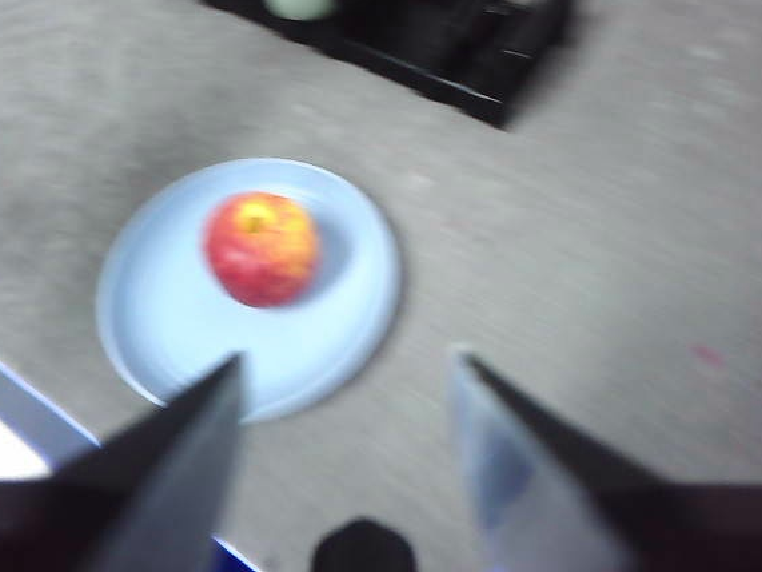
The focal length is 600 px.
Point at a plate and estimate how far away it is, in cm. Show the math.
Location: (344, 305)
Endpoints: (107, 256), (393, 319)
Size in pixels = √((393 - 107)² + (319 - 256)²) = 293 px
Actual size ≈ 21.5 cm
Distance from the camera = focal length × actual size / size in pixels = 600 × 21.5 / 293 = 44.0 cm
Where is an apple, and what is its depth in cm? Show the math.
Location: (262, 247)
Endpoints: (203, 249), (319, 249)
Size in pixels = 319 - 203 = 116 px
Actual size ≈ 7.1 cm
Distance from the camera = focal length × actual size / size in pixels = 600 × 7.1 / 116 = 36.7 cm
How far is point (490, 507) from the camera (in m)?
0.106
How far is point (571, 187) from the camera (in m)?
0.450
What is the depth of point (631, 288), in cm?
40.8
